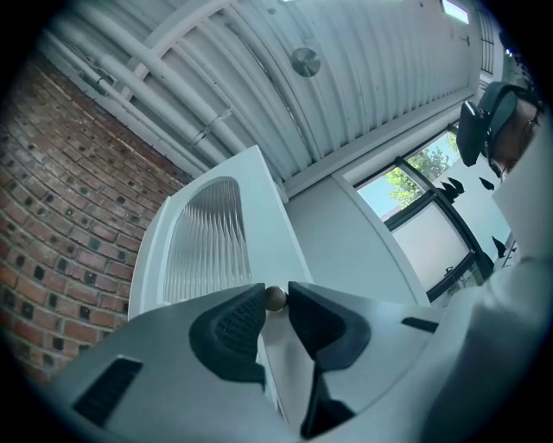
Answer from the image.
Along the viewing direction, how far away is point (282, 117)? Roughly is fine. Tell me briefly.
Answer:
Maybe 1.1 metres.
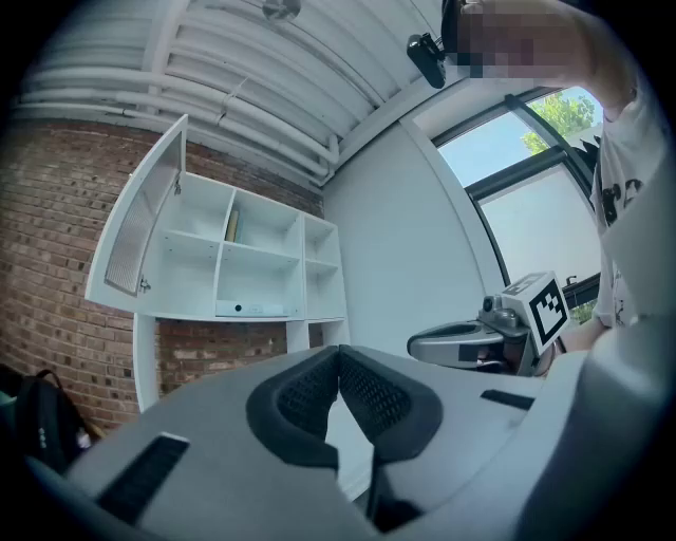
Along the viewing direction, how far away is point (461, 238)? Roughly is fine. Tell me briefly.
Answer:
Maybe 0.7 metres.
